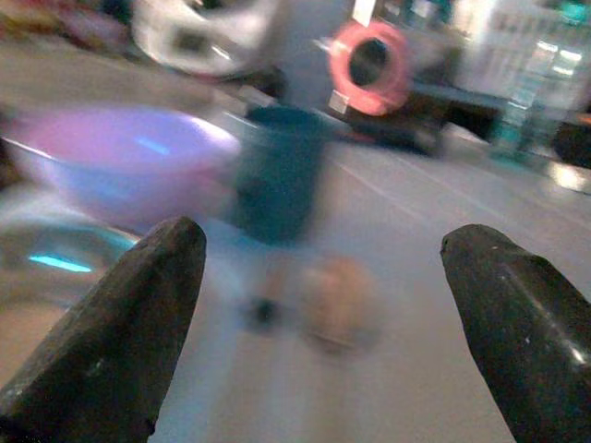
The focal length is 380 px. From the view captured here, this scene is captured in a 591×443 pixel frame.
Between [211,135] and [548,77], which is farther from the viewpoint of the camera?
[548,77]

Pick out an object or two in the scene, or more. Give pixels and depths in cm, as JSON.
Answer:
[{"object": "spoon", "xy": [336, 308], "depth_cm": 23.6}]

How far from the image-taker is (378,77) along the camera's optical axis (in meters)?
0.62

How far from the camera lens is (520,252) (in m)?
0.08

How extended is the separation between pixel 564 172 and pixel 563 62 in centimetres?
15.9

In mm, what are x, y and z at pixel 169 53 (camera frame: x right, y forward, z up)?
(-255, 753, 327)

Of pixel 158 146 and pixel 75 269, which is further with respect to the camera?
pixel 158 146

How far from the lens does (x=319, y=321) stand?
224 millimetres

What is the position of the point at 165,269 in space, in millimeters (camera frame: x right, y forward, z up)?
(-26, 74, -11)

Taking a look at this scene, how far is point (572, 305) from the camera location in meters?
0.06

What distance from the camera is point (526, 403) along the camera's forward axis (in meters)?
0.07

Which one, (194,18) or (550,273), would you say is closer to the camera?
(550,273)

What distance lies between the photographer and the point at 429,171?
519mm

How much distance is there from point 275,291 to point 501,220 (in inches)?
12.14

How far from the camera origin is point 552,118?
0.56 meters

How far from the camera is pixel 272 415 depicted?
17.0 cm

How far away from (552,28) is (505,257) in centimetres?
62.8
